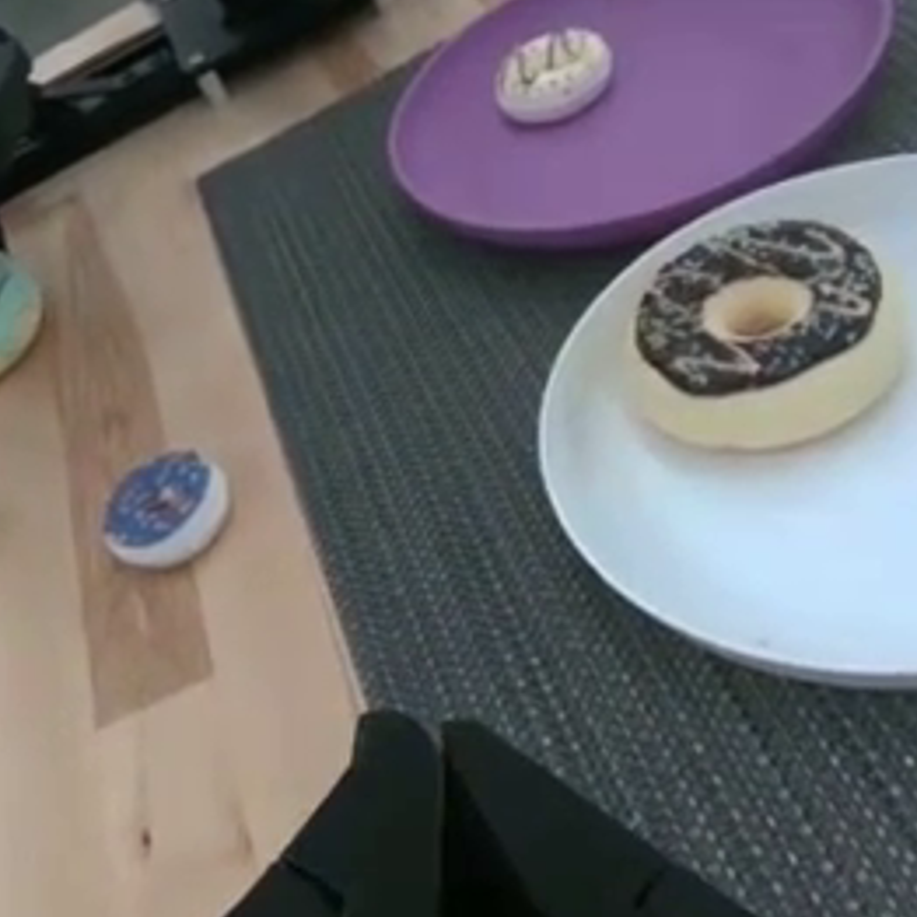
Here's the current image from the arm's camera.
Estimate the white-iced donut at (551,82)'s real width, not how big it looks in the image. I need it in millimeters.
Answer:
48 mm
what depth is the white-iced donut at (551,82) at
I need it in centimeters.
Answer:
47.6 cm
